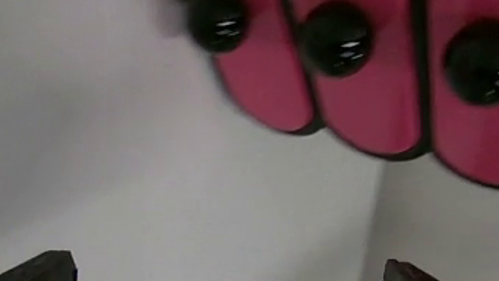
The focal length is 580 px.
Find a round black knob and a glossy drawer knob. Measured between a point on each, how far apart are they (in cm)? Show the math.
Round black knob: at (489, 56), depth: about 19.4 cm
Glossy drawer knob: at (215, 16), depth: about 24.4 cm
Offset across the image: about 10.0 cm
Depth offset = 24.4 - 19.4 = 5.0 cm
Total distance = sqrt(offset across the image^2 + depth offset^2) = sqrt(10.0^2 + 5.0^2) = 11.2 cm
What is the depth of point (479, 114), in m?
0.233
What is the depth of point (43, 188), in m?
0.245
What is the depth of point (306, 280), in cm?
53.8
